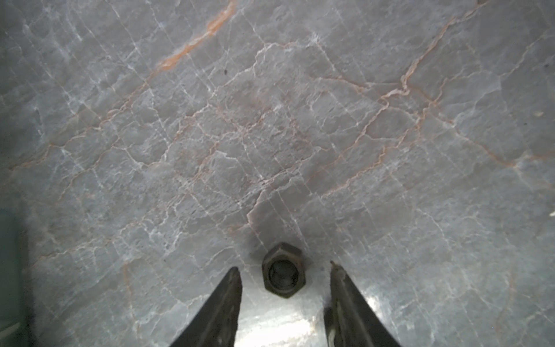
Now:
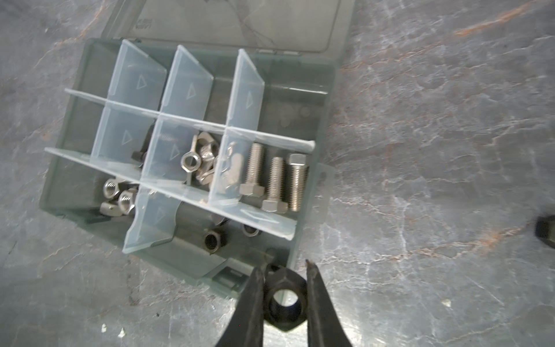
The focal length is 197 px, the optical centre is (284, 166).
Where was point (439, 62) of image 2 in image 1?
[152, 118]
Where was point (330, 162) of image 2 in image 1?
[54, 321]
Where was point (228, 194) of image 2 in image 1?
out of view
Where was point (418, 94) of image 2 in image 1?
[138, 175]
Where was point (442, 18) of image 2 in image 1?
[137, 46]
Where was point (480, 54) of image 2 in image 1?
[199, 91]
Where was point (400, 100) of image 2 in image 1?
[119, 192]
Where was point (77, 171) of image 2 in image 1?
out of view
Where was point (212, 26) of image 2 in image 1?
out of view
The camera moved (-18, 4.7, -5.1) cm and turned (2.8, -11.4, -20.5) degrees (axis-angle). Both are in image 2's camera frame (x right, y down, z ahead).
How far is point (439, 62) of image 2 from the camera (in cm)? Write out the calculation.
Match in image 1: (152, 118)
Lens distortion: small, but non-square pixels can throw off triangulation
Depth by eye ≈ 17.8 cm
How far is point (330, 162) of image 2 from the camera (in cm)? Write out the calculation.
Match in image 1: (54, 321)
Lens distortion: small, but non-square pixels can throw off triangulation
Depth by eye ≈ 19.3 cm
